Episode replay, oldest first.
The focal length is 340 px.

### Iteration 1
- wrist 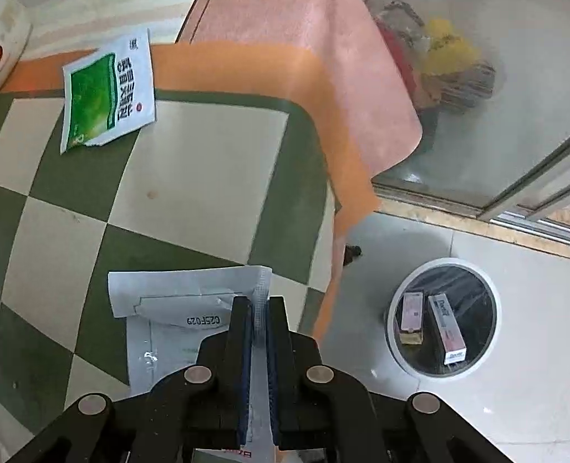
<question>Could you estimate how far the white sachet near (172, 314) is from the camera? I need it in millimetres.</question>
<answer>Roughly 120 mm.</answer>
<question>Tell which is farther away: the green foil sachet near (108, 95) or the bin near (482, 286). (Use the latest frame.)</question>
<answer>The farther one is the bin.</answer>

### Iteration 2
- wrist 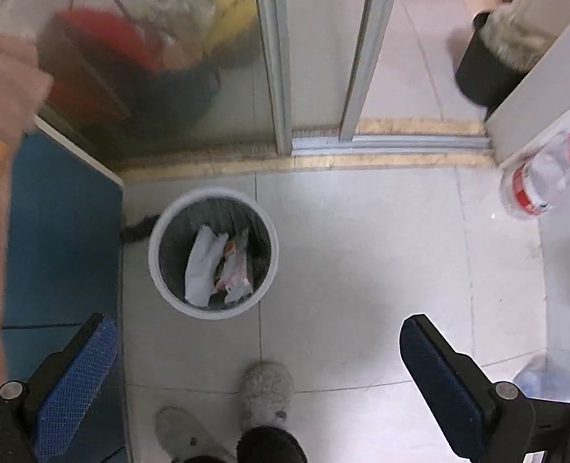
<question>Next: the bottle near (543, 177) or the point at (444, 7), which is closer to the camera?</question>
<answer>the bottle near (543, 177)</answer>
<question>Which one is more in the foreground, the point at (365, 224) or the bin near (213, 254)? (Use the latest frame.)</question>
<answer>The bin near (213, 254) sits closer.</answer>
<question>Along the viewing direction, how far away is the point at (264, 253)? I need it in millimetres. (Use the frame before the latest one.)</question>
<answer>147 mm or so.</answer>

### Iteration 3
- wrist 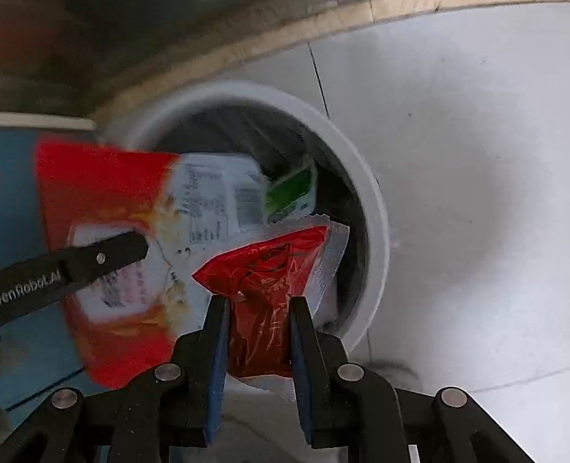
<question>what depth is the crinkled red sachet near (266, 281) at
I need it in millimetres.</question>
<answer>Looks like 126 mm.</answer>
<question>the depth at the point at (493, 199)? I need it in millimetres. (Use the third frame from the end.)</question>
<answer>It's roughly 767 mm from the lens.</answer>
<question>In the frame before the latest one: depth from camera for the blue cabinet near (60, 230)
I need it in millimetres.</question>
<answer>Approximately 551 mm.</answer>
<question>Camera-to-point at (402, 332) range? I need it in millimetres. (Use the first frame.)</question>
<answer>Looks like 750 mm.</answer>
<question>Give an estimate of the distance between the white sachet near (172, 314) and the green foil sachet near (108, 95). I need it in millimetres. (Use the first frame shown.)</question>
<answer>130 mm</answer>
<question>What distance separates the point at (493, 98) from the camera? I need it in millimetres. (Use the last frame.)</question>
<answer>370 mm from the camera.</answer>
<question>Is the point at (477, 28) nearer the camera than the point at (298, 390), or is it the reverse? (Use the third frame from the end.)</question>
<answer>It's the point at (298, 390).</answer>
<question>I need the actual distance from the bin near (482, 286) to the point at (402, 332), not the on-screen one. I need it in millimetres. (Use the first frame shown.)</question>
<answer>Close to 220 mm.</answer>
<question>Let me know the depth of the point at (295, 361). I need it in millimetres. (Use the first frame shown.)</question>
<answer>I'd estimate 87 mm.</answer>
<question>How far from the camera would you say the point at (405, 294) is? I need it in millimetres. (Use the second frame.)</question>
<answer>861 mm.</answer>
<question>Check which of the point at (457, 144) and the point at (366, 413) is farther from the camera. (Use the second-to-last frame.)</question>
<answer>Looks like the point at (457, 144).</answer>
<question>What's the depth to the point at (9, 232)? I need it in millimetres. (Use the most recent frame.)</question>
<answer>Its depth is about 320 mm.</answer>
